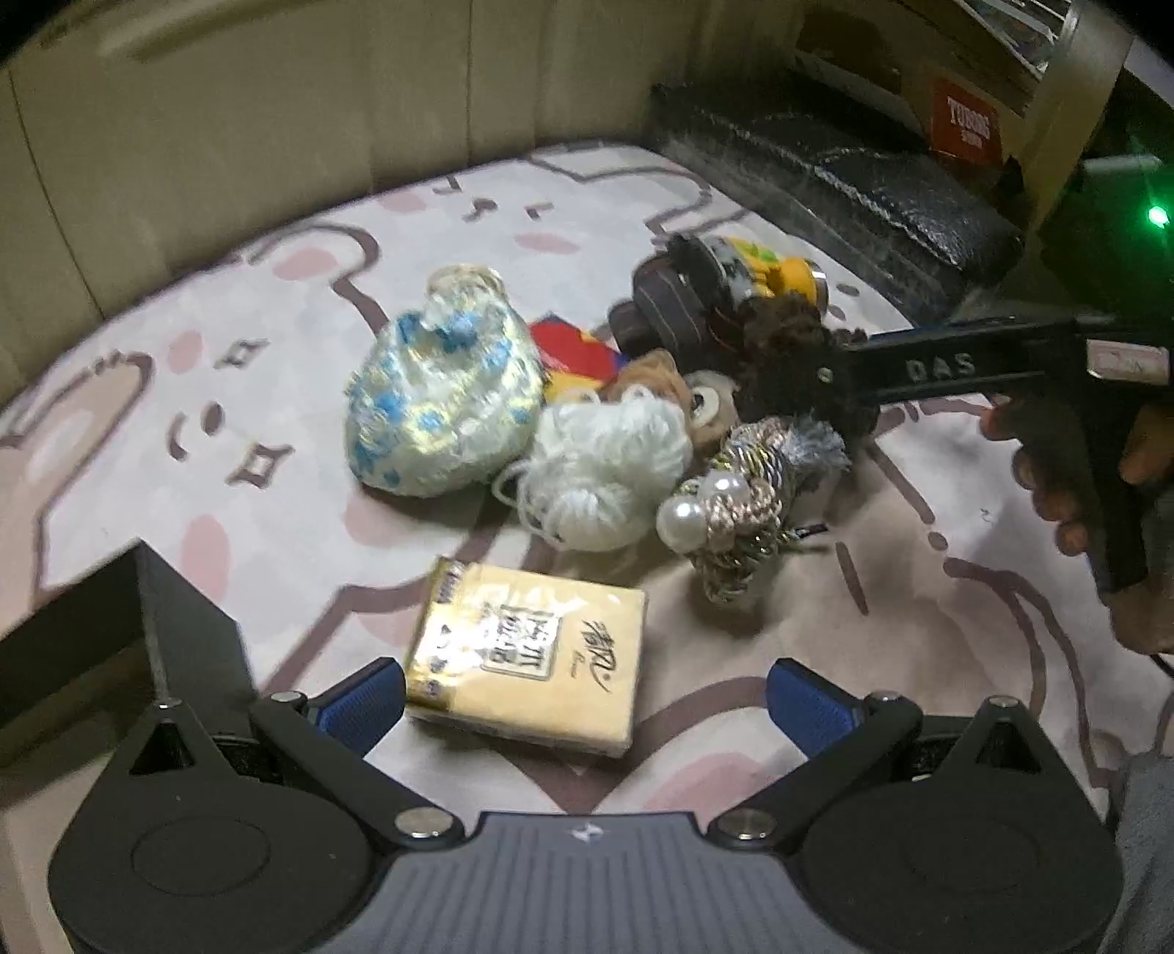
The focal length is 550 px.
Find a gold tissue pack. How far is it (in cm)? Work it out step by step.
Position in the image: (515, 654)
Edge pixels: (414, 637), (637, 675)
Apparent size = sqrt((637 - 414)**2 + (675 - 637)**2) = 226 px
Physical size ~ 7.0 cm
Distance = focal length * physical size / apparent size = 550 * 7.0 / 226 = 17.0 cm
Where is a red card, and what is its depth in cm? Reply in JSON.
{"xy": [968, 140], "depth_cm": 43.7}
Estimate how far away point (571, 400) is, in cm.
20.1
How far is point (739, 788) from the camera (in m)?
0.174
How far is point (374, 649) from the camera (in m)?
0.193
